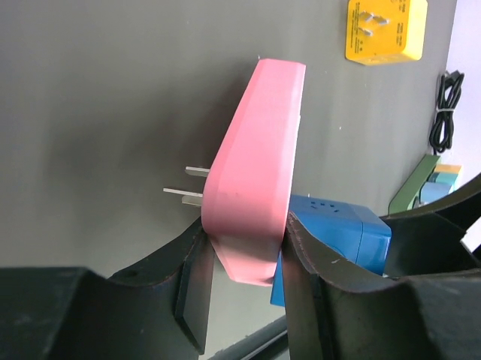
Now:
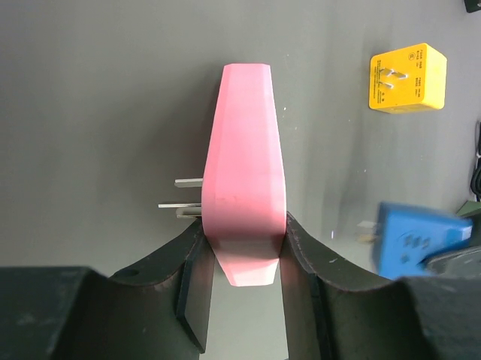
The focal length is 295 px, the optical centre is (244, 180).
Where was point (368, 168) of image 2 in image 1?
[343, 125]
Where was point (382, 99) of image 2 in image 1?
[360, 48]
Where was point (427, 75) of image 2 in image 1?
[409, 20]
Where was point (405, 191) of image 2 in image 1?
[375, 148]
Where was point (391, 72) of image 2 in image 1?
[371, 16]
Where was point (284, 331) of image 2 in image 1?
[261, 302]
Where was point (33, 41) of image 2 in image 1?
out of view
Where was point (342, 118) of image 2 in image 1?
[318, 70]
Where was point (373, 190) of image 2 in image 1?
[347, 148]
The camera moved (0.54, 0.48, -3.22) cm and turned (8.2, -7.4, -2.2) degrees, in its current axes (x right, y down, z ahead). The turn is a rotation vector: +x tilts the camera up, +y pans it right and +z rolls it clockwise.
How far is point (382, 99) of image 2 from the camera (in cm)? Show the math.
In image 1: (360, 48)
Lens distortion: small
Corrected for the turn = (360, 48) rotated by (-8.2, 7.4, 2.2) degrees = (403, 95)
Shift in x = 403 - 382 = 21 px
Pixels from centre = 403 - 244 = 159 px
Depth = (focal length × move right - pixels from centre × move ahead) / shift = (295 × 0.54 - 159 × (-3.22)) / 21 = (159.3 - (-511.98)) / 21 = 671.28 / 21 = 32.0 cm
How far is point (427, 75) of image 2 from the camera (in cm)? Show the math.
In image 1: (409, 20)
Lens distortion: small
Corrected for the turn = (409, 20) rotated by (-8.2, 7.4, 2.2) degrees = (456, 67)
Shift in x = 456 - 427 = 29 px
Pixels from centre = 456 - 244 = 212 px
Depth = (focal length × move right - pixels from centre × move ahead) / shift = (295 × 0.54 - 212 × (-3.22)) / 29 = (159.3 - (-682.64)) / 29 = 841.94 / 29 = 29.0 cm
